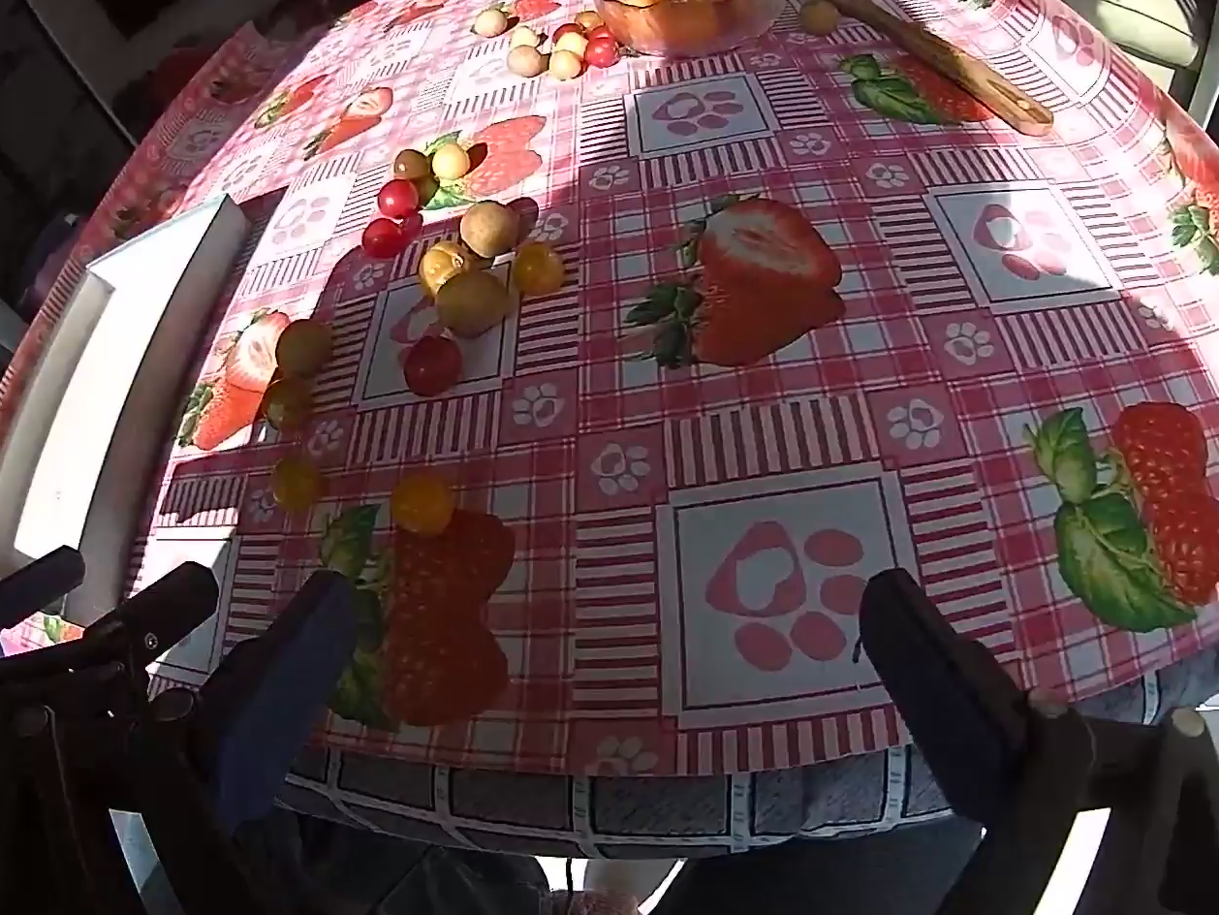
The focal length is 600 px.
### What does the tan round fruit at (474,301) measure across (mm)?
28 mm

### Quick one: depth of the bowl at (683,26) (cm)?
28.4 cm

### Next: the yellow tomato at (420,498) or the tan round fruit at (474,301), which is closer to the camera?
the yellow tomato

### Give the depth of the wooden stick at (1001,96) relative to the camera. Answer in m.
0.227 m

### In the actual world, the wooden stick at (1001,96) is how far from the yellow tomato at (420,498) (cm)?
32.7 cm

